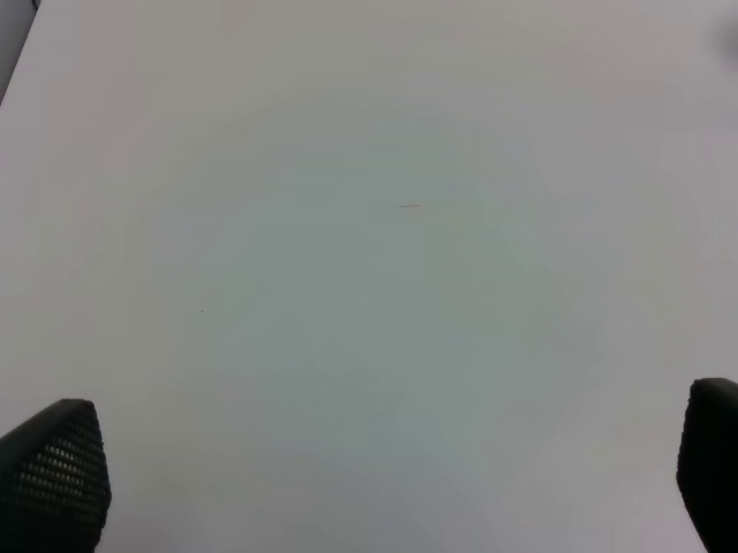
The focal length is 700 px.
point [275, 236] depth estimate: 44.5 cm.
point [91, 313] vs point [12, 110] closest: Point [91, 313].
point [364, 243] z-depth: 44.2 cm.
point [489, 195] depth: 46.4 cm.
